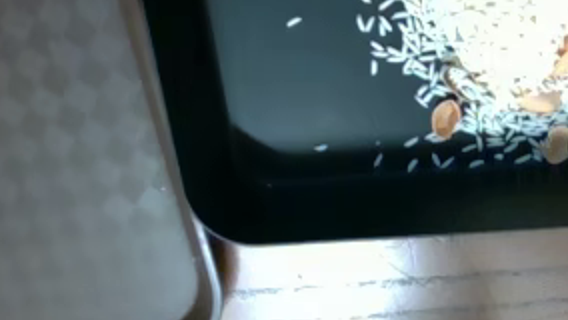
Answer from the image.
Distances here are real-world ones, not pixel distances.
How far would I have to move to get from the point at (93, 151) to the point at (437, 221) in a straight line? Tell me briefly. Just about 6.0 inches.
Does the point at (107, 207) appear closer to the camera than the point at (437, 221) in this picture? No.
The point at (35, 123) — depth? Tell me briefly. Around 11.5 inches.
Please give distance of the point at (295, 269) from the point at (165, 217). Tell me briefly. That's roughly 2.5 inches.
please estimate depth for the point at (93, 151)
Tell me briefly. It's roughly 11.5 inches from the lens.
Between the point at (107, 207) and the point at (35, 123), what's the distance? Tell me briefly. Roughly 1.9 inches.
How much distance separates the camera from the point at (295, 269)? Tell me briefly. Depth: 11.7 inches.
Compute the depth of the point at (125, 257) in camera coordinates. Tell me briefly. Roughly 12.2 inches.
